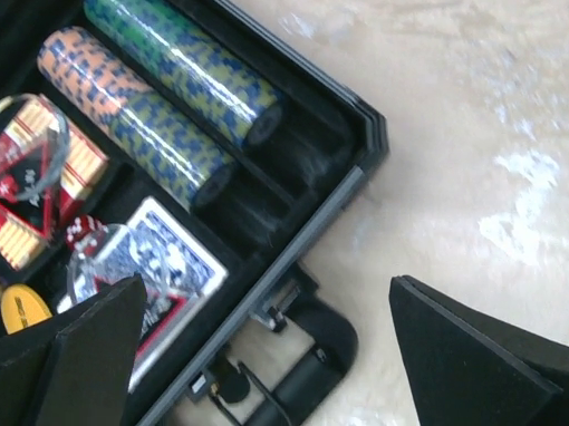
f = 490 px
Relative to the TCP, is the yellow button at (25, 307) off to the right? nope
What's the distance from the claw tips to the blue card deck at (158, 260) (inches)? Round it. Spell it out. six inches
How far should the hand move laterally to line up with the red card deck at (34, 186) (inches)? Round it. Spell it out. left by five inches
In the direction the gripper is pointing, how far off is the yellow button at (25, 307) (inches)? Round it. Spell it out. three inches
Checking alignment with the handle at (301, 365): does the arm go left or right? right
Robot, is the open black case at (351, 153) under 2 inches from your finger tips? nope
